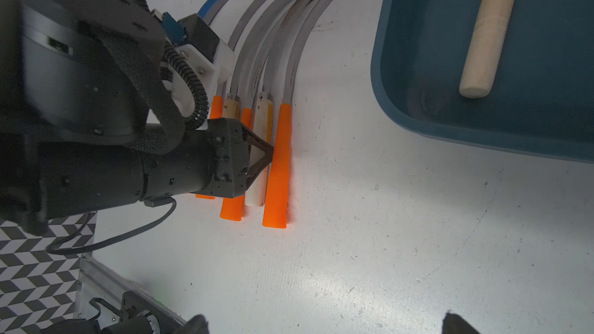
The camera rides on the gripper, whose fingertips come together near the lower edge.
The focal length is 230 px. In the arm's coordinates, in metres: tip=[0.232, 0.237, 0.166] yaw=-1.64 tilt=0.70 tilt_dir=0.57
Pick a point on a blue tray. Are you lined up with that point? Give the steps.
Blue tray: pixel (553, 110)
Where the gripper would land, going straight down: (381, 254)
Error right in the picture ≈ 0.133 m
Error up in the picture ≈ 0.116 m
Picture right, in the arm's axes = (cos(yaw), sin(yaw)) = (cos(-1.64), sin(-1.64)) = (-0.069, -0.998)
Picture up, in the arm's axes = (-sin(yaw), cos(yaw)) = (0.998, -0.069)
Move = error right × picture right + error up × picture up = 0.133 × (-0.069, -0.998) + 0.116 × (0.998, -0.069) = (0.107, -0.141) m
Goal = tip + move = (0.232, 0.237) + (0.107, -0.141) = (0.339, 0.096) m
Length of the move = √(0.107² + (-0.141)²) = 0.177 m
Lined up (within 0.02 m)? 0.177 ≥ 0.02, so no
